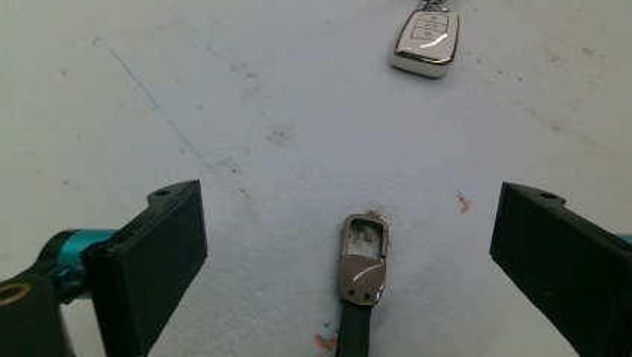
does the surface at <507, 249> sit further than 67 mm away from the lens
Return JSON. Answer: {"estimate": true}
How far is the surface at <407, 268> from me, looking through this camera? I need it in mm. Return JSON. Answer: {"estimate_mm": 149}
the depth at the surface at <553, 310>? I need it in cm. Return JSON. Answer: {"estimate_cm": 7.7}
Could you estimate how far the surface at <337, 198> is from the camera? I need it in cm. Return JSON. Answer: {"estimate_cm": 16.7}
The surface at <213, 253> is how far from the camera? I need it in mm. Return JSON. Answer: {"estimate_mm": 149}
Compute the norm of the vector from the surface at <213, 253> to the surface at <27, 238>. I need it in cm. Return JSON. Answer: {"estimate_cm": 8.7}
